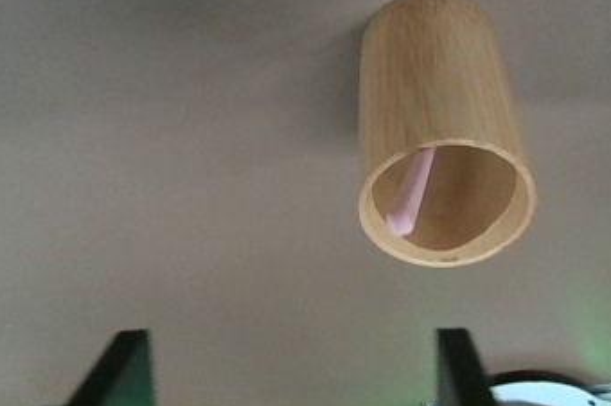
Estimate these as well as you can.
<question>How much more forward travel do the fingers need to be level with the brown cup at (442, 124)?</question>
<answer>13.6 centimetres.</answer>
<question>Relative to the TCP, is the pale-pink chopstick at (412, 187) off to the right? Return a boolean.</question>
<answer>True</answer>
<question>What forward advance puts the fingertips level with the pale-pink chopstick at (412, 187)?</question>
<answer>19.5 centimetres.</answer>
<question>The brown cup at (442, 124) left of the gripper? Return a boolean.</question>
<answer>False</answer>
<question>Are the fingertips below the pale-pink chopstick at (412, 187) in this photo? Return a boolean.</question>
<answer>True.</answer>
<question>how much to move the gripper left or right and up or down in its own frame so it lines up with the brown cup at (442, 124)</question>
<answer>Right by 5.6 centimetres and up by 3.4 centimetres.</answer>
